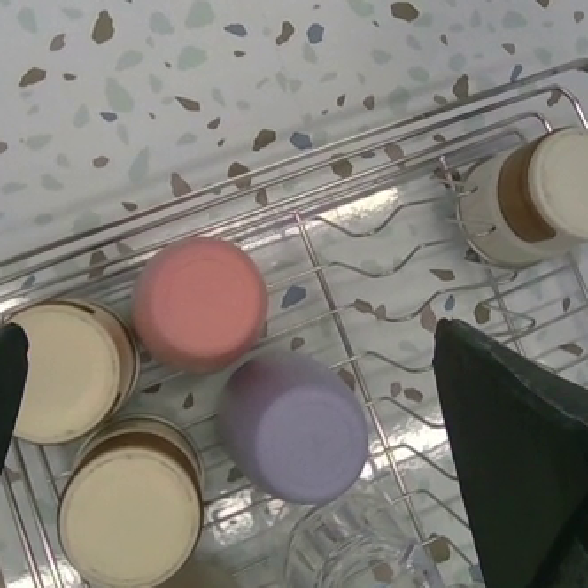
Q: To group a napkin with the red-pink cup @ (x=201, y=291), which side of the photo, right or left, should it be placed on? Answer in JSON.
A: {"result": "left"}
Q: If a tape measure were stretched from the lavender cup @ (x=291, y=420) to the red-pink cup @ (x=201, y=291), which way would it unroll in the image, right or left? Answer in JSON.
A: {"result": "left"}
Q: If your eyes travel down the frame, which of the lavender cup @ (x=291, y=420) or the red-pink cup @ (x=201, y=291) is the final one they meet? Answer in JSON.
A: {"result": "the lavender cup"}
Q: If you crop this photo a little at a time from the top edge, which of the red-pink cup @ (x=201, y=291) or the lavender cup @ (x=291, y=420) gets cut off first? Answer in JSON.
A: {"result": "the red-pink cup"}
